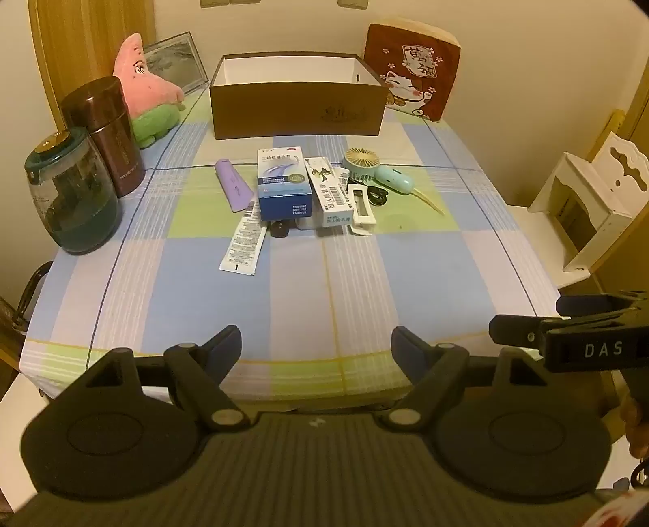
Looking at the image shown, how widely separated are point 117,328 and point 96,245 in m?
0.158

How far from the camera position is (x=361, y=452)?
0.050m

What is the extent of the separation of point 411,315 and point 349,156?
291 millimetres

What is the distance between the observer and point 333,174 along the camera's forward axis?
16.47 inches

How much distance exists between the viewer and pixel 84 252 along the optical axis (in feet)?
1.179

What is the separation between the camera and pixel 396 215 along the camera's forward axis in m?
0.460

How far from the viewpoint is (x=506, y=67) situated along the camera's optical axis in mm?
760

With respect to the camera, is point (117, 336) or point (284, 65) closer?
point (117, 336)

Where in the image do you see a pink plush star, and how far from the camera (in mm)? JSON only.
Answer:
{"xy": [148, 93], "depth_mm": 455}

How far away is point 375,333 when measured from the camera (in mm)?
331

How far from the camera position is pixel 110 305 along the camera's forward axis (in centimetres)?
31.5

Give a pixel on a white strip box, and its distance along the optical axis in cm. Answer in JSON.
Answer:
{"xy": [328, 191], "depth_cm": 38.9}

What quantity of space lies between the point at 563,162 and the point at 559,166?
32 mm

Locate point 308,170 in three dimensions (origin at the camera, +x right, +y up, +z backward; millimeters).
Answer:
(-12, 123, -419)

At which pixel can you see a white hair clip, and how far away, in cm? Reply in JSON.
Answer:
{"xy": [361, 209], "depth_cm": 42.8}

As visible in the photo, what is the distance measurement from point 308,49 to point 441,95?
16.15 inches

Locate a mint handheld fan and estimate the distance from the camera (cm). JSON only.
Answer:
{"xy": [377, 172], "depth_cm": 49.3}

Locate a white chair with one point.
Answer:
[584,203]

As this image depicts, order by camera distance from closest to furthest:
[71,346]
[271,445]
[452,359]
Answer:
[271,445] → [452,359] → [71,346]

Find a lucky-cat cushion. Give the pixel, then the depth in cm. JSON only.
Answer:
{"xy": [412, 69], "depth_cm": 61.1}

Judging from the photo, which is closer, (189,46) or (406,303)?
(406,303)

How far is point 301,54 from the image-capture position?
0.642 meters

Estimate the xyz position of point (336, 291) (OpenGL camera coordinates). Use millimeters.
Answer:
(24, -41, -364)
